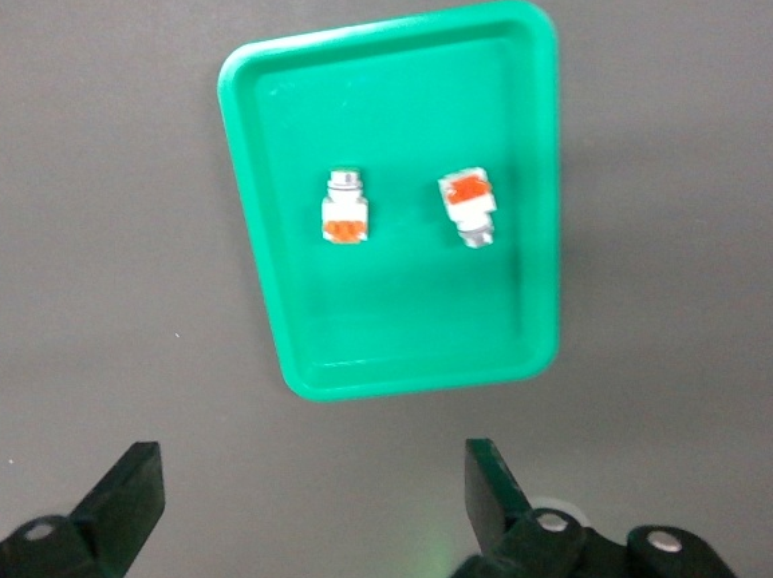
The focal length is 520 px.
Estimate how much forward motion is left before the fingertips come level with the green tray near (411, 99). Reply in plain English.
Along where the gripper points, the separation between its tips and the green tray is 29.1 centimeters.
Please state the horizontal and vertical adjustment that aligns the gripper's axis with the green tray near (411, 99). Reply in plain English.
The in-plane displacement from the gripper axis to the green tray near (411, 99) amounts to 6.3 centimeters right and 18.9 centimeters up.
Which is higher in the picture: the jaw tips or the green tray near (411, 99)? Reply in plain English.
In the picture, the green tray near (411, 99) appears higher than the jaw tips.
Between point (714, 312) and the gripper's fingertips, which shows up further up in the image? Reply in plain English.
In the image, point (714, 312) appears further up.
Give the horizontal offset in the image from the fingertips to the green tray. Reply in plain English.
In the left-right direction, the green tray is displaced from the claw by 6.3 centimeters right.
